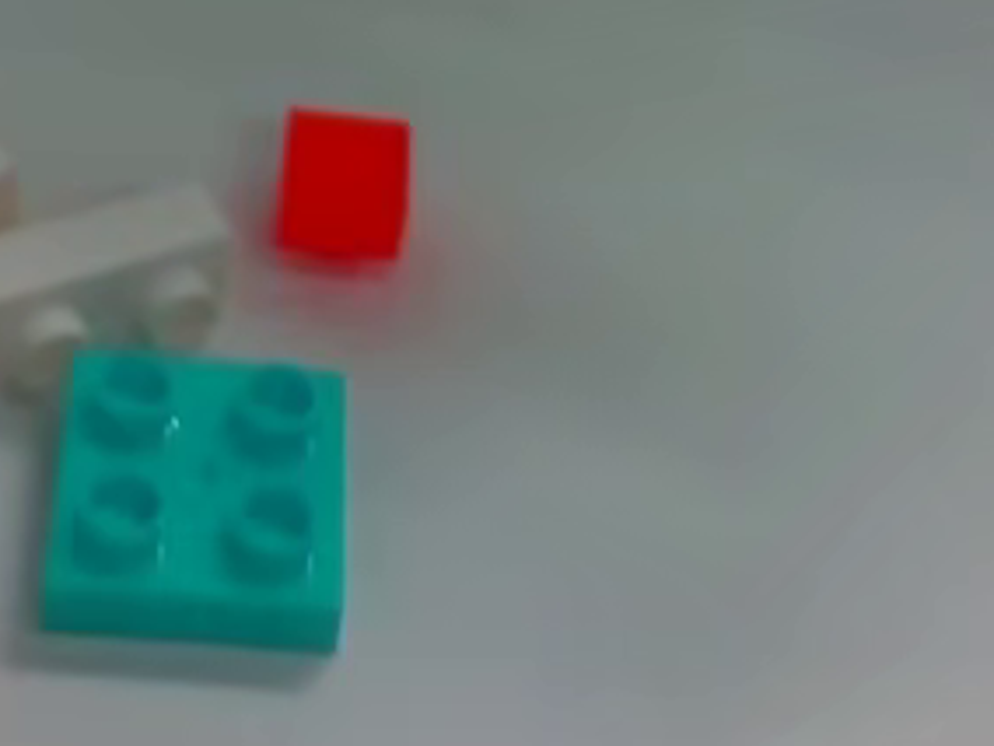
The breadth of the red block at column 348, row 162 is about 1.5 cm.
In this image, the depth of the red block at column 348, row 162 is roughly 26.0 cm.
